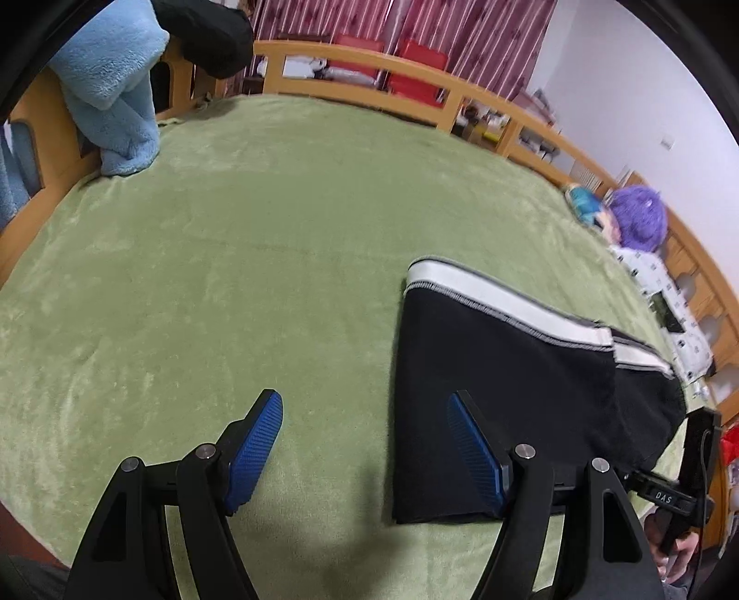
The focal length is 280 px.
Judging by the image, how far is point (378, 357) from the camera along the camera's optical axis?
250mm

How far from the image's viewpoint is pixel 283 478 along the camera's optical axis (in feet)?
0.54

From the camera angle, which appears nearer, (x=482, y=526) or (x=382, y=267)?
(x=482, y=526)

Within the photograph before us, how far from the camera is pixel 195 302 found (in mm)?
233

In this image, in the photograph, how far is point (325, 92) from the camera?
76.0cm

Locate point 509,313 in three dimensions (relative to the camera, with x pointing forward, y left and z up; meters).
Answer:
(0.284, -0.158, 0.007)

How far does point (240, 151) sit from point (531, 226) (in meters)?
0.67

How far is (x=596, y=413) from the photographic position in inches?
9.43

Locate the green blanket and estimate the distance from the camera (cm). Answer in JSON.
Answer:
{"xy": [231, 277], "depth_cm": 26.3}

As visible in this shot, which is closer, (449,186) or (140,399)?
(140,399)

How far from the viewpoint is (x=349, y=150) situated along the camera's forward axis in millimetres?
553

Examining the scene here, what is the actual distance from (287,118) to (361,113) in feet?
0.90

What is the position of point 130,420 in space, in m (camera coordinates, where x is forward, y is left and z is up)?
(0.151, 0.180, -0.077)

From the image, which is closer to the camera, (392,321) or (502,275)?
(392,321)

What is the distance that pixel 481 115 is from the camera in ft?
4.62

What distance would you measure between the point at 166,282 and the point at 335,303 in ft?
0.59

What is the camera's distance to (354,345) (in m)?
0.25

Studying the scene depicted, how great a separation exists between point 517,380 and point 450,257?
0.20 metres
